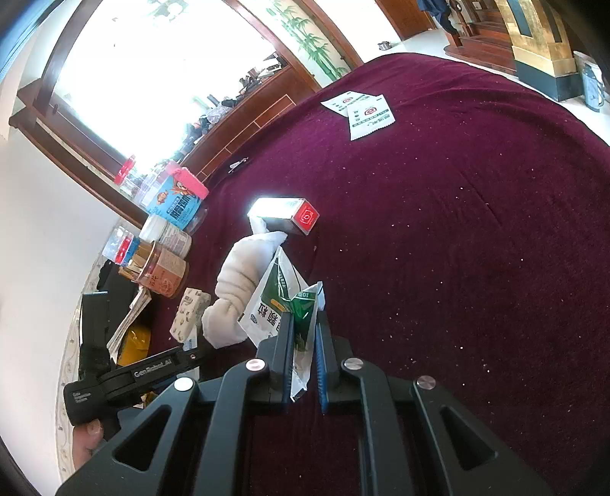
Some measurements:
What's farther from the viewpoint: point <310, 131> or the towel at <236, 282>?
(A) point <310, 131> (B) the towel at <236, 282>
A

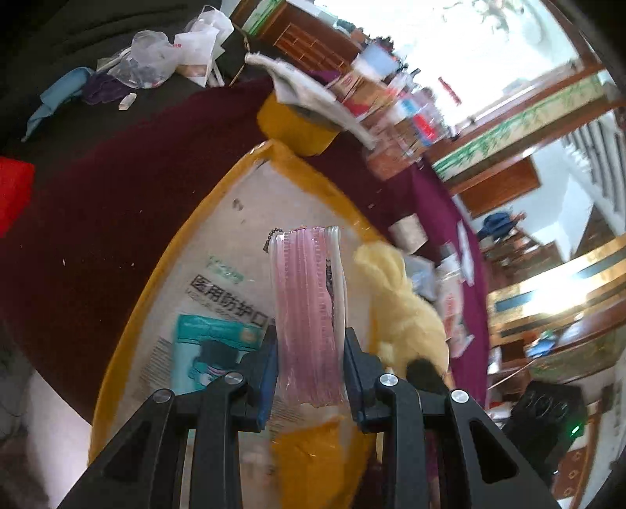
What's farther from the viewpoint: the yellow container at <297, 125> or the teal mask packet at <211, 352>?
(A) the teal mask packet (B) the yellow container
B

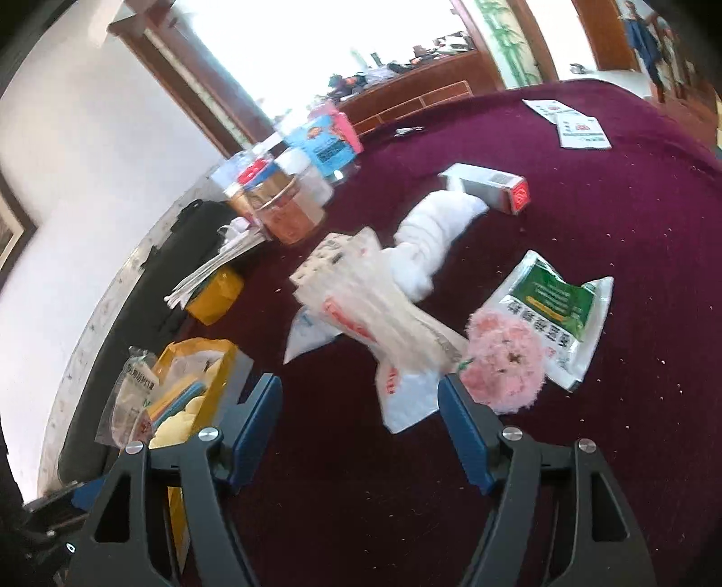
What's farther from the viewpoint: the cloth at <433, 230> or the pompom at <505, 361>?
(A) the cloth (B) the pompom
A

